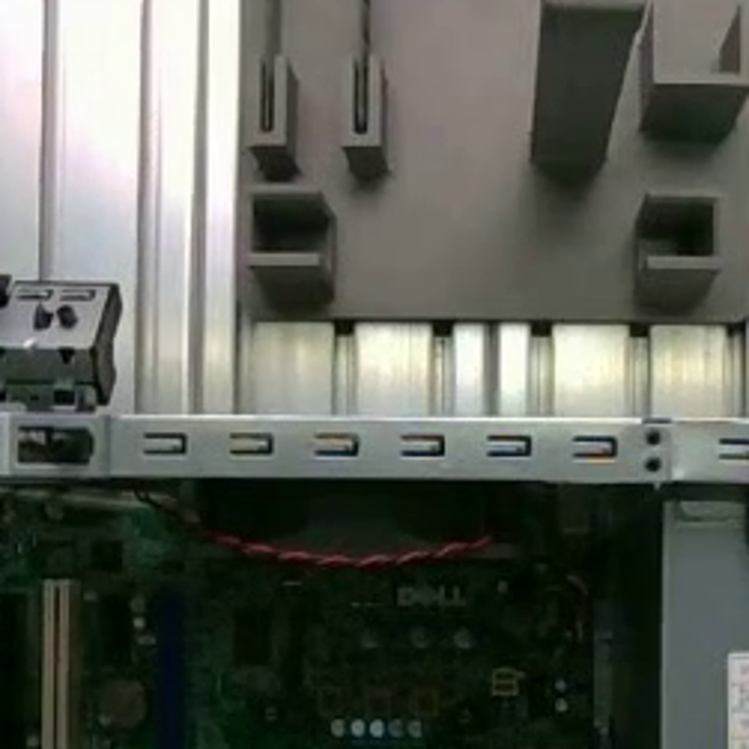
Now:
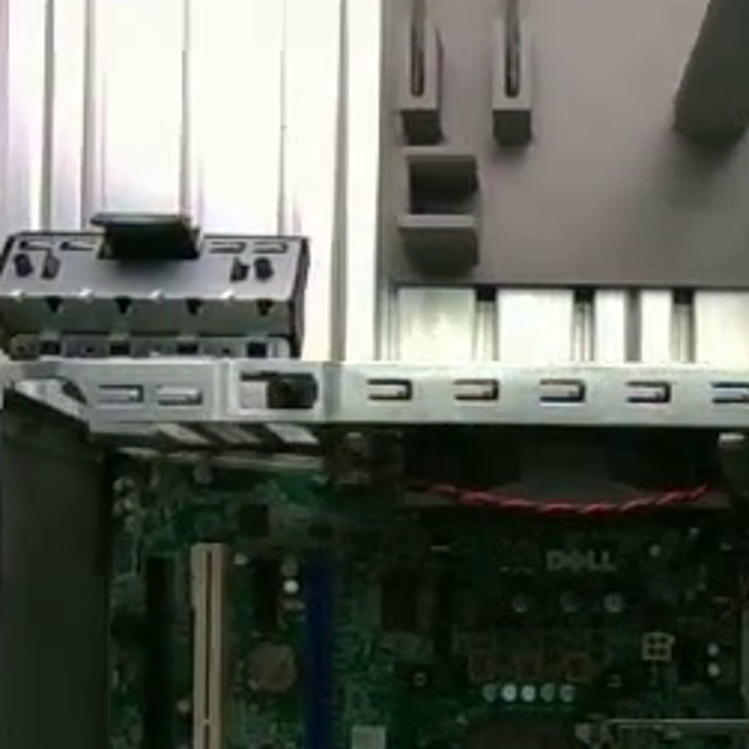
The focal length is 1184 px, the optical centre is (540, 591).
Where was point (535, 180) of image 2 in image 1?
[392, 215]
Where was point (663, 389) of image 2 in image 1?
[438, 442]
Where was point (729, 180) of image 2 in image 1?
[587, 214]
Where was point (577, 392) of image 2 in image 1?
[351, 446]
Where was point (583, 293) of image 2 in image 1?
[441, 327]
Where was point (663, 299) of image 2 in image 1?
[522, 332]
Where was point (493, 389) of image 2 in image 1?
[267, 443]
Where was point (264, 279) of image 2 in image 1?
[67, 327]
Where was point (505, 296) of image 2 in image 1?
[364, 330]
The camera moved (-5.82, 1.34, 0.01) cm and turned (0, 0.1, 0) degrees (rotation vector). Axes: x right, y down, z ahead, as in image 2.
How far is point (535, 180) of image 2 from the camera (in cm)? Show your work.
In image 1: (392, 215)
Lens distortion: small
Corrected for the turn = (392, 215) rotated by (0, -0.1, 0) degrees = (390, 215)
Disparity in x = 390 - 535 = -145 px
Pixels from centre = 390 - 540 = -150 px
Depth = (focal length * move right - pixels from centre * move ahead) / disparity = (1184 * (-5.82) - (-150) * 0.01) / (-145) = (-6890.88 - (-1.5)) / (-145) = -6889.38 / (-145) = 47.5 cm
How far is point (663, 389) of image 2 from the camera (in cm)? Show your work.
In image 1: (438, 442)
Lens distortion: small
Corrected for the turn = (438, 442) rotated by (0, -0.1, 0) degrees = (436, 442)
Disparity in x = 436 - 663 = -227 px
Pixels from centre = 436 - 540 = -104 px
Depth = (focal length * move right - pixels from centre * move ahead) / disparity = (1184 * (-5.82) - (-104) * 0.01) / (-227) = (-6890.88 - (-1.04)) / (-227) = -6889.84 / (-227) = 30.4 cm
